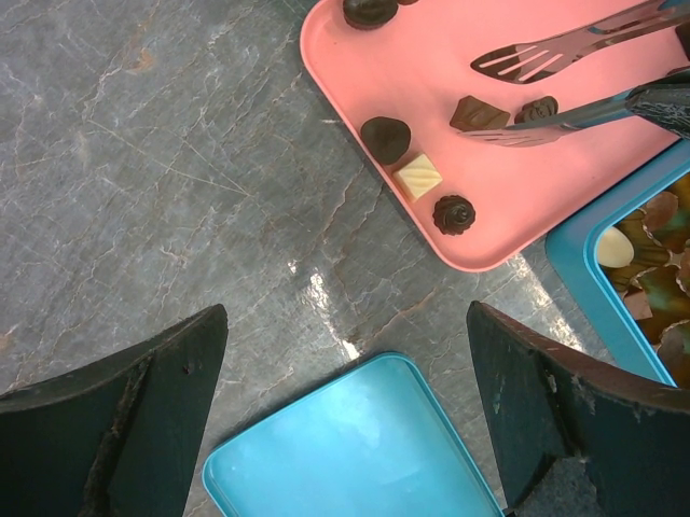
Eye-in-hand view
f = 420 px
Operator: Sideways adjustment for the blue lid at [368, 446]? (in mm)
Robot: 15 millimeters to the right
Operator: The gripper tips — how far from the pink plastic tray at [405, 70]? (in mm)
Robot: 217 millimeters
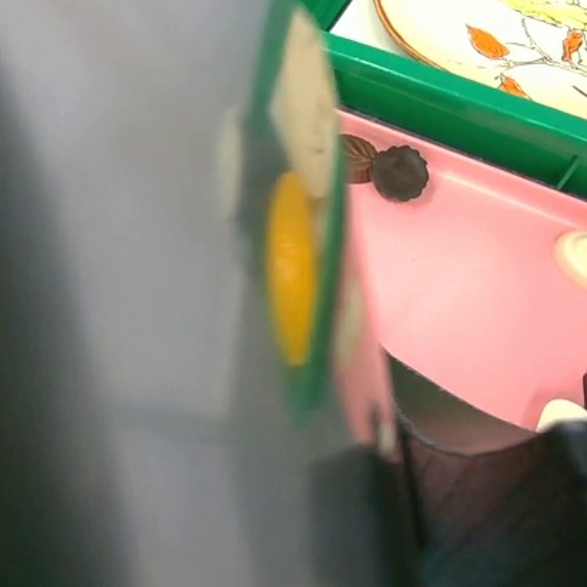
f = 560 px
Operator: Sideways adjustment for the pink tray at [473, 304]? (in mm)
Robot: 98 millimeters to the right
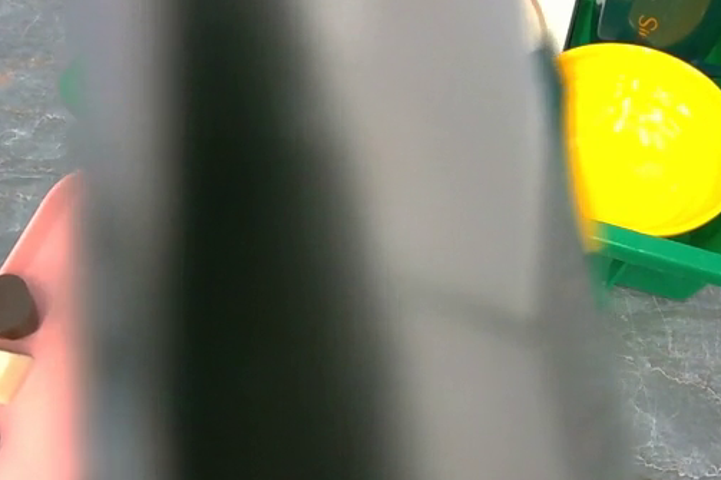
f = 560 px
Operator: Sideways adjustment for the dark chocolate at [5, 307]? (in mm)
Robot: 218 millimeters to the left
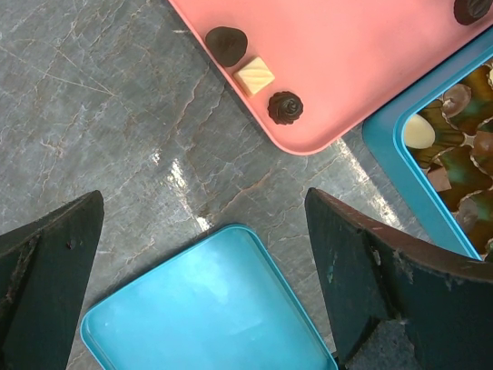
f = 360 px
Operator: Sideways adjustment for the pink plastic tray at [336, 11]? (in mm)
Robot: 112 millimeters to the right
